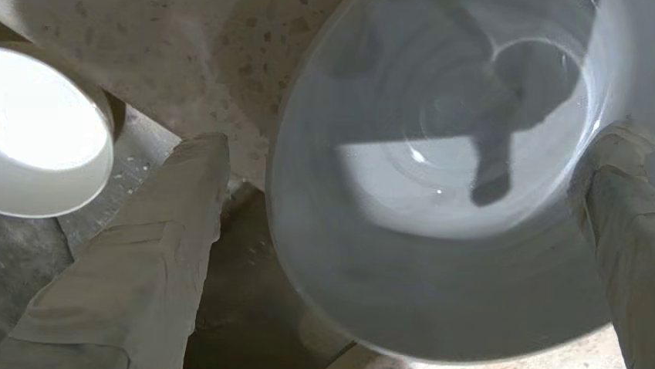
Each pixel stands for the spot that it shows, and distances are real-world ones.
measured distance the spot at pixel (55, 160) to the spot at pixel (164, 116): 11.0 inches.
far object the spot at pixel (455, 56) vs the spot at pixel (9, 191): The spot at pixel (9, 191).
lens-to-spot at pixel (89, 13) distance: 5.4 inches.
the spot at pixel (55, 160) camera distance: 15.2 inches.
